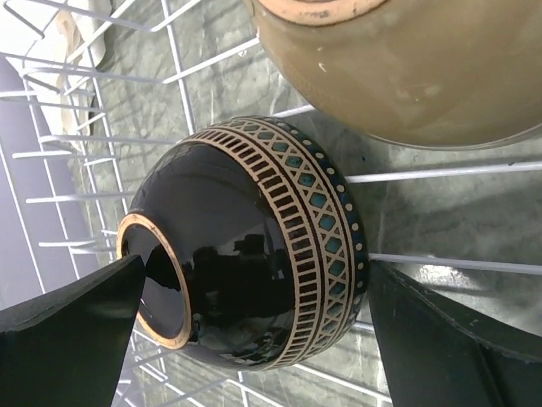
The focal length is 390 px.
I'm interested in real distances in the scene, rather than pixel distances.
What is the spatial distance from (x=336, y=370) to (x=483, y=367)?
0.506ft

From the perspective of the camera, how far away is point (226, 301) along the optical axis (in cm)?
12.9

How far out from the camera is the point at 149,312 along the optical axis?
0.15m

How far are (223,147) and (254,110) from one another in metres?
0.07

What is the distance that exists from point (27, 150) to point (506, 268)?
0.50 m

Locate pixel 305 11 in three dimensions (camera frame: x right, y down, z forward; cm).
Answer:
(0.6, -3.6, 7.4)

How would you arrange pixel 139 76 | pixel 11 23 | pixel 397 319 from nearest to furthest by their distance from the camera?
1. pixel 397 319
2. pixel 139 76
3. pixel 11 23

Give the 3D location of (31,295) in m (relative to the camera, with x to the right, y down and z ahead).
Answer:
(-0.277, 0.106, 0.444)

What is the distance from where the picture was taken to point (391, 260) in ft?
0.54

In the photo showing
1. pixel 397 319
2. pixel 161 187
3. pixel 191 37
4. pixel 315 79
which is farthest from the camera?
pixel 191 37

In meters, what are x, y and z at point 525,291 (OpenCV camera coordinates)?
(0.088, 0.030, 0.133)

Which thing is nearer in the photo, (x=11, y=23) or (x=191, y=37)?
(x=191, y=37)

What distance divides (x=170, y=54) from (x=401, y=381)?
0.23 meters

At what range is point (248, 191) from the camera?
13.2 centimetres

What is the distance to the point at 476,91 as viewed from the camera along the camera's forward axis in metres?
0.07

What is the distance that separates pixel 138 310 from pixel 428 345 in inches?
4.01

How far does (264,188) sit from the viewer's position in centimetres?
13.2

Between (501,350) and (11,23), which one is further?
(11,23)

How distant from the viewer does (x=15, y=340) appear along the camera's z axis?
0.07 m

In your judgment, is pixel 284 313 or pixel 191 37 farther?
pixel 191 37

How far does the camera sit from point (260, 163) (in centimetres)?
13.7

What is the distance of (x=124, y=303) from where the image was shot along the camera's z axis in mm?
129

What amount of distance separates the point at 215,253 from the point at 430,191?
0.08 meters
